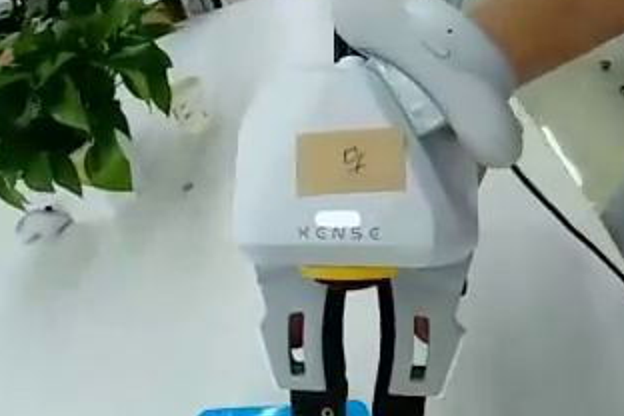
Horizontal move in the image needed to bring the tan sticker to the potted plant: left.
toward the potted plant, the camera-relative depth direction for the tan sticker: farther
